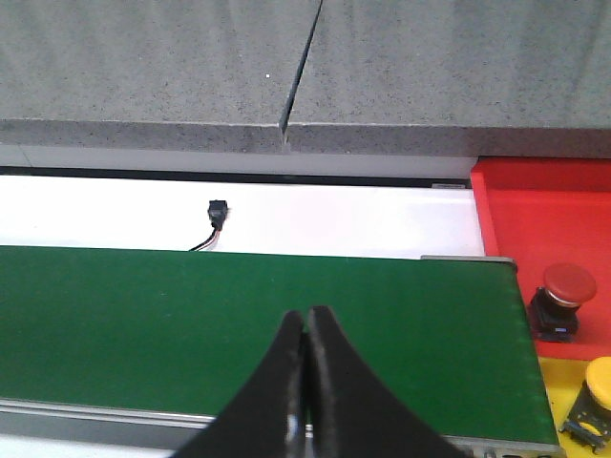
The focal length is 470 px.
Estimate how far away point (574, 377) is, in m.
0.384
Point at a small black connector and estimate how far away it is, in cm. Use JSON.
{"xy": [217, 210], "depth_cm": 55.4}
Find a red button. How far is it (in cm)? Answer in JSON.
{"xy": [569, 281], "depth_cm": 36.9}
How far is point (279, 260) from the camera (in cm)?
41.6
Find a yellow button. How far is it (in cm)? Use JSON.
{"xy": [599, 369], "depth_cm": 32.1}
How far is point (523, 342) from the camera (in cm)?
34.7
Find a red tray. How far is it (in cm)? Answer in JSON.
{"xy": [544, 209], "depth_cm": 53.1}
